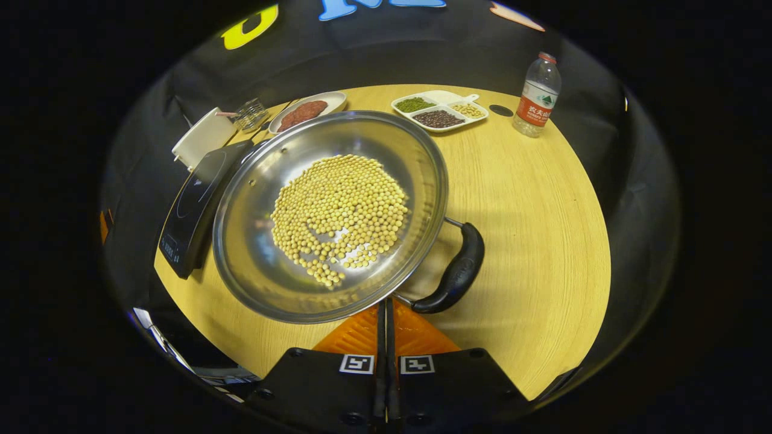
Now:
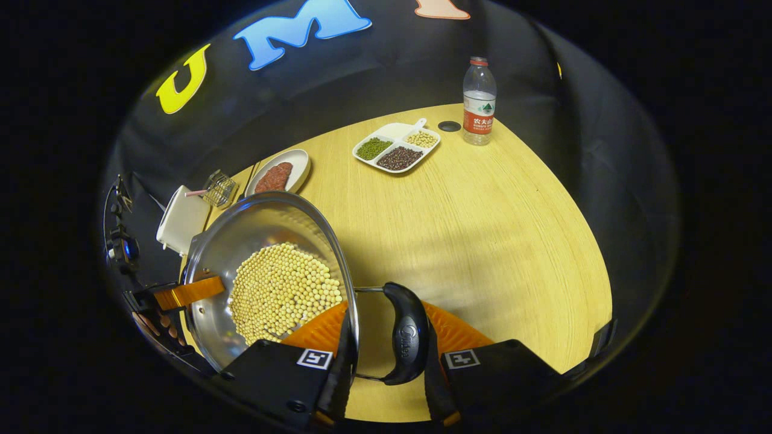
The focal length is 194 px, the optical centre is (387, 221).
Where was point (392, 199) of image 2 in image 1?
hidden
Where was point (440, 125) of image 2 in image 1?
[491, 107]
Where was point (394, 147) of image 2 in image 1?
[436, 109]
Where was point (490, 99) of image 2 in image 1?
[552, 93]
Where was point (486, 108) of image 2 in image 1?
[545, 100]
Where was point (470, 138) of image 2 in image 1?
[519, 126]
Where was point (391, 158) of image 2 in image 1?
[429, 117]
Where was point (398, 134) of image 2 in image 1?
[444, 100]
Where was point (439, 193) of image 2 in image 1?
[470, 163]
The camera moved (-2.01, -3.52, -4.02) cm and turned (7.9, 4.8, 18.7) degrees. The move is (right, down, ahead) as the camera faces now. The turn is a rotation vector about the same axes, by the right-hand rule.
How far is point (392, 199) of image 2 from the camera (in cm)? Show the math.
In image 1: hidden, so can't triangulate
Depth: about 32.3 cm
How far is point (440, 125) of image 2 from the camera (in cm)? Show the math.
In image 1: (491, 107)
Lens distortion: too large to triangulate
Depth: about 41.6 cm
